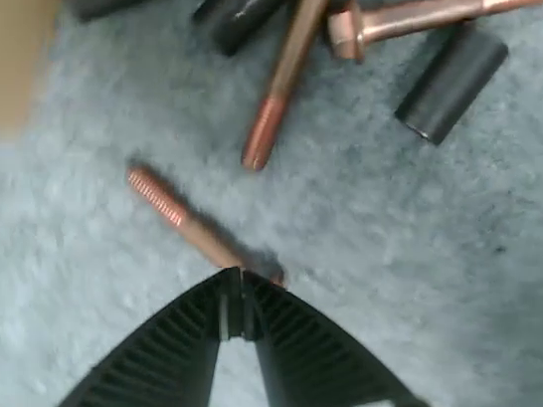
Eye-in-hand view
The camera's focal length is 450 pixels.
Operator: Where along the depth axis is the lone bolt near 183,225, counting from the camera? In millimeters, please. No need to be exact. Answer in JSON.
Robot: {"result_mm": 168}
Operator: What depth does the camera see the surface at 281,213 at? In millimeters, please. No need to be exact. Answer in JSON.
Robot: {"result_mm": 171}
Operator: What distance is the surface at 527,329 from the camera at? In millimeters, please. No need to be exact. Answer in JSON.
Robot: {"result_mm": 173}
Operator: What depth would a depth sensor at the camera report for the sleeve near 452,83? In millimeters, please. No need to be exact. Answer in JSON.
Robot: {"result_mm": 136}
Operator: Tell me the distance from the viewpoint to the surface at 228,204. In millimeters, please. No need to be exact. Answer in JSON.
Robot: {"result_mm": 173}
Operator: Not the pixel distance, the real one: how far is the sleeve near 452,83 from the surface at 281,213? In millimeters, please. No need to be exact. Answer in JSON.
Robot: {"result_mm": 73}
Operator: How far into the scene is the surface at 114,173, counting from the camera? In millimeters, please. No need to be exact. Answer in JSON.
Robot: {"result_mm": 175}
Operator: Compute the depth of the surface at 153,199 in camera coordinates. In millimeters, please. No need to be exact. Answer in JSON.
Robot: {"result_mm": 168}
